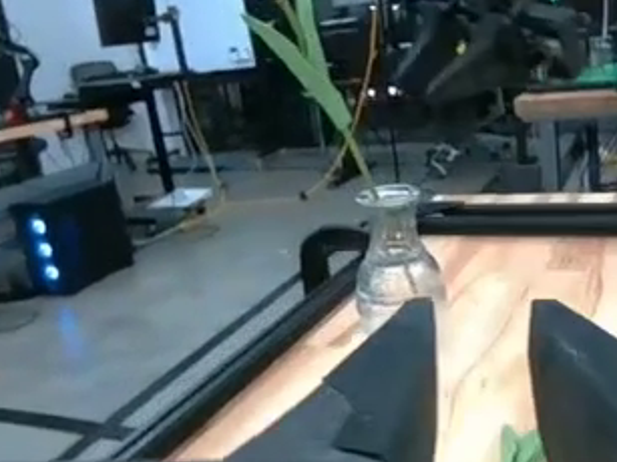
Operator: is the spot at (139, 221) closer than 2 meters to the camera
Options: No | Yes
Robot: No
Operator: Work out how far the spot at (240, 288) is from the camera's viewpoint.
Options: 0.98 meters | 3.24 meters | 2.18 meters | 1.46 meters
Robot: 3.24 meters
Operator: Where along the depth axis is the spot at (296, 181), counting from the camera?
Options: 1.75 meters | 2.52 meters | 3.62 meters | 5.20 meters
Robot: 5.20 meters
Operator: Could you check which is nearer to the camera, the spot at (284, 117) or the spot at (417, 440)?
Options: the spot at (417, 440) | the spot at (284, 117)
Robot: the spot at (417, 440)
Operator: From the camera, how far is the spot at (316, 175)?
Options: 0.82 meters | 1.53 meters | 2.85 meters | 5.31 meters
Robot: 5.31 meters
